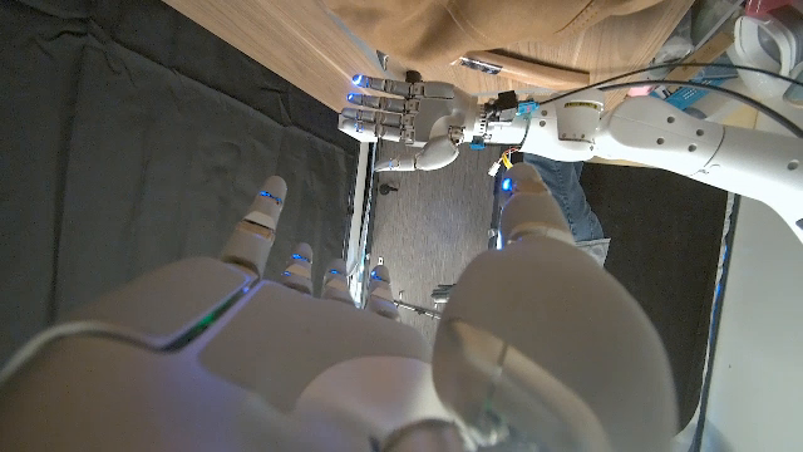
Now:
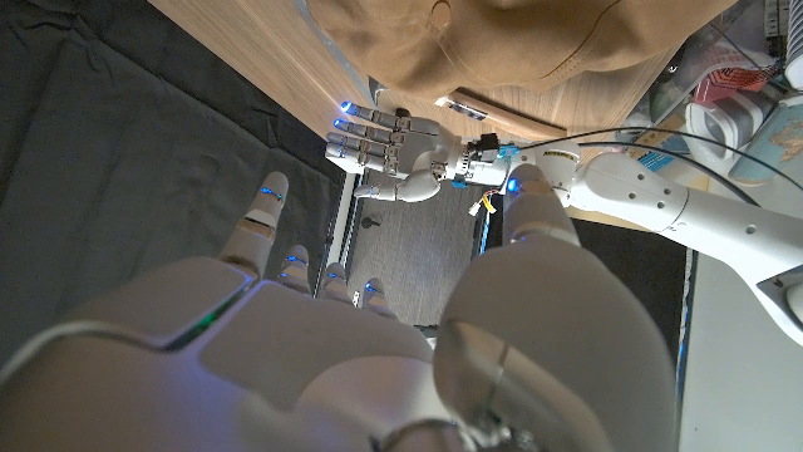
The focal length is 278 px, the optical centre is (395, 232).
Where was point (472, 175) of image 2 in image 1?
[490, 135]
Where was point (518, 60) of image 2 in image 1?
[531, 17]
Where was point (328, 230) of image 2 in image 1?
[348, 201]
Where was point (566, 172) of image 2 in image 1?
[589, 123]
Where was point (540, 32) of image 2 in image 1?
out of view
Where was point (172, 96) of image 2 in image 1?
[187, 87]
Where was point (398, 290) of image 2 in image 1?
[420, 252]
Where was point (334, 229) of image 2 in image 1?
[353, 199]
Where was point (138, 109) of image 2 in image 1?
[159, 105]
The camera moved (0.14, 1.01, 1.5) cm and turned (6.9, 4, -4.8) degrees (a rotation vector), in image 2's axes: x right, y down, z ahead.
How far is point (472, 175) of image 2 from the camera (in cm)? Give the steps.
Same point in image 1: (490, 135)
Lens distortion: small
Corrected for the turn = (490, 135) rotated by (-6.9, -4, 4.8) degrees = (472, 180)
Disparity in y = 180 - 175 = 5 px, too small to triangulate
Depth ≈ 44.1 cm
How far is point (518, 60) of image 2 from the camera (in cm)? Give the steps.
Same point in image 1: (531, 17)
Lens distortion: small, but non-square pixels can throw off triangulation
Depth ≈ 22.5 cm
